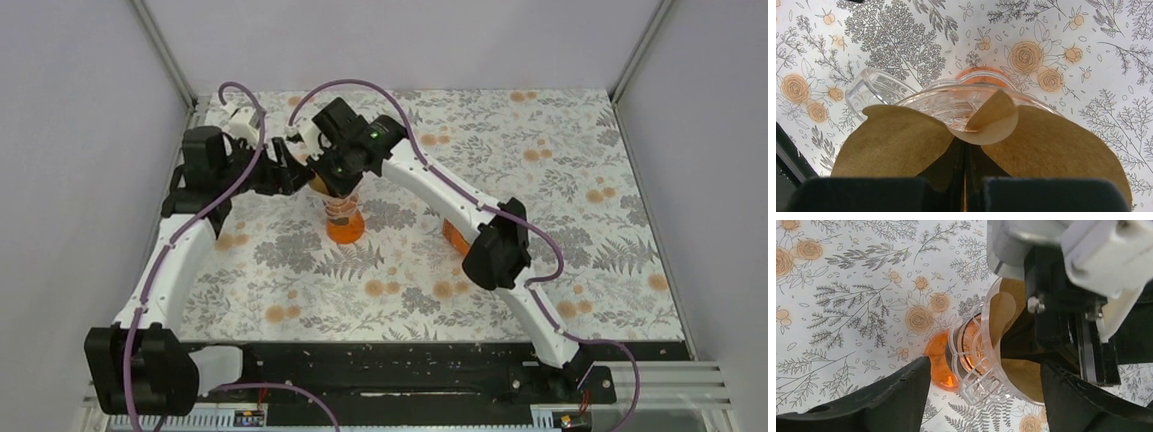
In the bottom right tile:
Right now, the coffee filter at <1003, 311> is 3 centimeters from the gripper tips.
